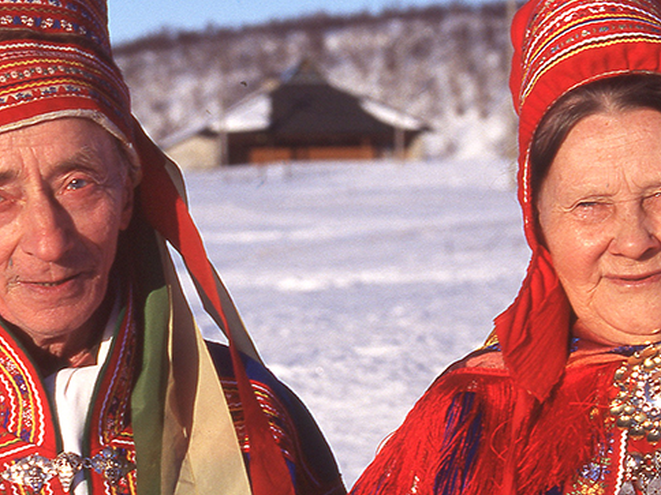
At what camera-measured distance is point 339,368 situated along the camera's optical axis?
292 inches

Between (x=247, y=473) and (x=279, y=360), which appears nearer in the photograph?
(x=247, y=473)

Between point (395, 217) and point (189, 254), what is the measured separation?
18870 millimetres

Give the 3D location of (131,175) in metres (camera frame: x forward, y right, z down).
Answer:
(2.15, -0.37, -0.13)

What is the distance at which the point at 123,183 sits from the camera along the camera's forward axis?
6.83ft

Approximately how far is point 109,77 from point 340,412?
15.0ft

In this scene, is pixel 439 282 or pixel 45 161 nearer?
pixel 45 161

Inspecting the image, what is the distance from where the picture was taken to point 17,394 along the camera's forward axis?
2037 mm

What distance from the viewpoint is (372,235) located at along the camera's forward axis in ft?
58.8

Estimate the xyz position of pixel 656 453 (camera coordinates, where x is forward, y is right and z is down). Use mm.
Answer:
(1852, 528, 334)

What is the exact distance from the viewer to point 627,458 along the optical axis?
1.88 metres

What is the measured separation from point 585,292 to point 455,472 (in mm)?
372

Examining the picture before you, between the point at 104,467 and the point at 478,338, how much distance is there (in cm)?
637

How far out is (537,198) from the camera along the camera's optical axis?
75.1 inches

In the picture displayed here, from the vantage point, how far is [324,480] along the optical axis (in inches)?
94.1

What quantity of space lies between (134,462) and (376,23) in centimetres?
7386

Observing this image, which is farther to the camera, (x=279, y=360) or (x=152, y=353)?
(x=279, y=360)

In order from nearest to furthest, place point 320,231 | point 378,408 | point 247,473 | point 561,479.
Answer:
point 561,479 < point 247,473 < point 378,408 < point 320,231

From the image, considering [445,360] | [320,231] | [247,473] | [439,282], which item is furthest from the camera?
[320,231]

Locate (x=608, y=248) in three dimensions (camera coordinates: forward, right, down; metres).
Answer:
(1.82, 0.44, 0.00)

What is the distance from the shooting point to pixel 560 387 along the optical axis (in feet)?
6.36

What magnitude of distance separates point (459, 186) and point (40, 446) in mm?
26261

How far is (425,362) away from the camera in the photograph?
7726 mm
